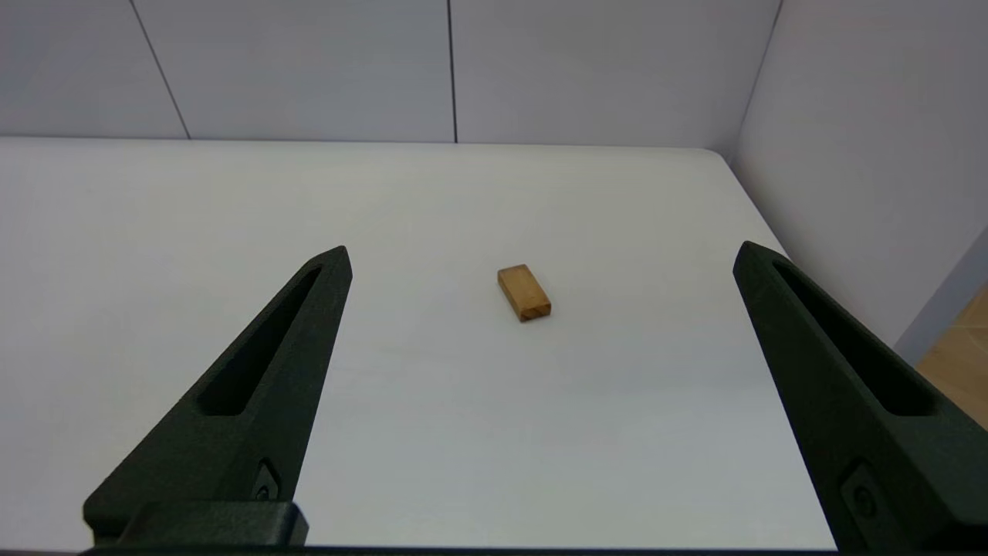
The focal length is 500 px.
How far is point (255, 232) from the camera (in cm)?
55.2
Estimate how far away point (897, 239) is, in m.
0.397
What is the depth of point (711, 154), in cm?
69.1
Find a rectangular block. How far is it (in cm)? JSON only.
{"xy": [524, 292], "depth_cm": 43.8}
